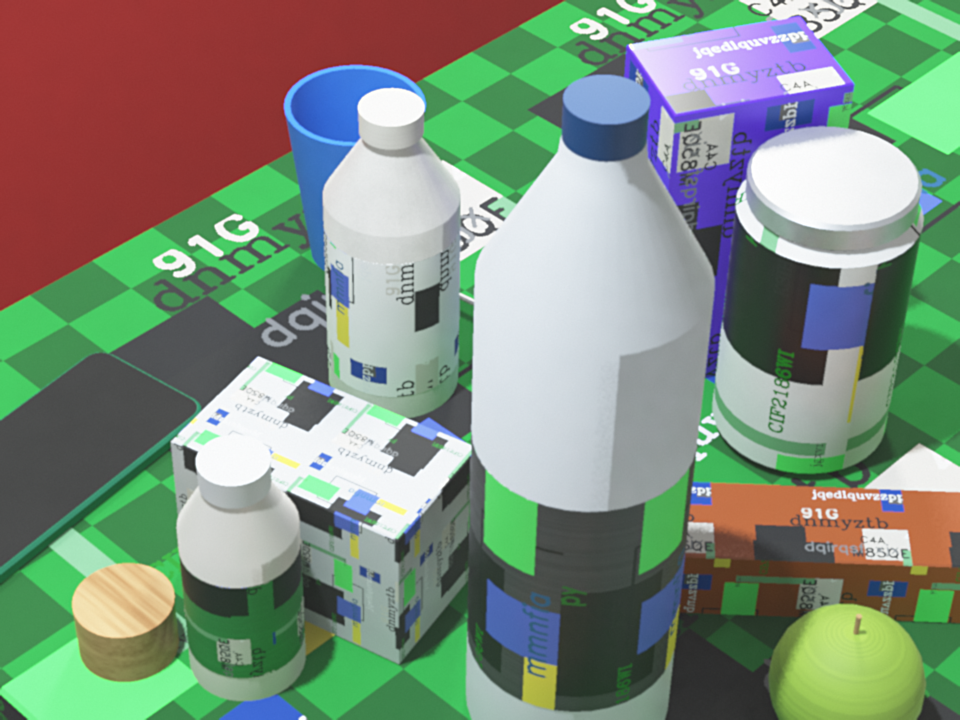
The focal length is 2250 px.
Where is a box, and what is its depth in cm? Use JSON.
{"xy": [351, 501], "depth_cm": 95.3}
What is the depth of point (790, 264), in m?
0.999
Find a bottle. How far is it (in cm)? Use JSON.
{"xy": [584, 427], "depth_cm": 81.4}
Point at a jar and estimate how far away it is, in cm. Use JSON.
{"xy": [816, 298], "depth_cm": 100.6}
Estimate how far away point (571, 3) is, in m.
1.401
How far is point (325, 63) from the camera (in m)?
1.610
